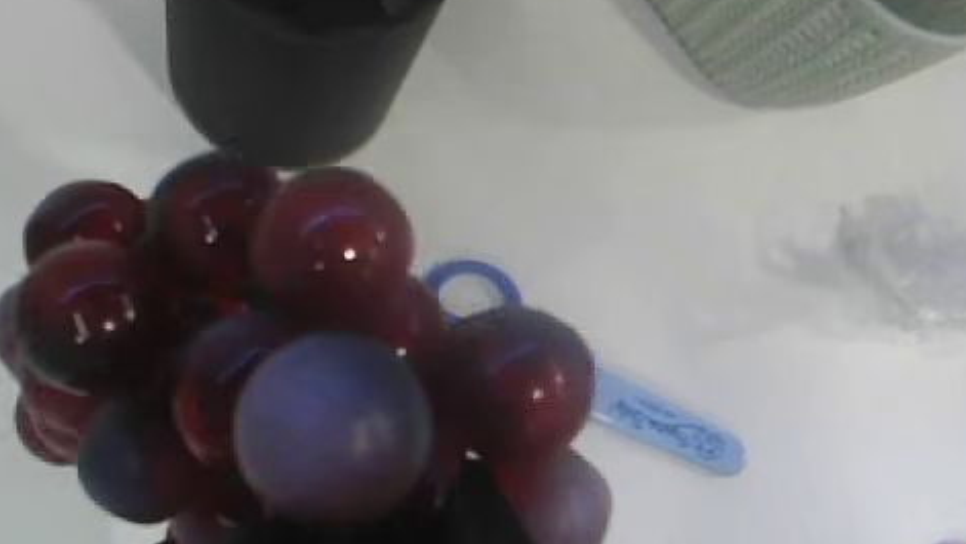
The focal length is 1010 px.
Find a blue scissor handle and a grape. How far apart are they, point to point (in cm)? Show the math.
Blue scissor handle: at (634, 411), depth ≈ 33.2 cm
Grape: at (335, 419), depth ≈ 9.8 cm
Gap in the image plane ≈ 9.6 cm
Depth gap = 33.2 − 9.8 = 23.4 cm
Total distance = √(gap in the image plane² + depth gap²) = √(9.6² + 23.4²) = 25.3 cm
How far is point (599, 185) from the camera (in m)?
0.355
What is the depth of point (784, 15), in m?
0.317
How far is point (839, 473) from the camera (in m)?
0.350
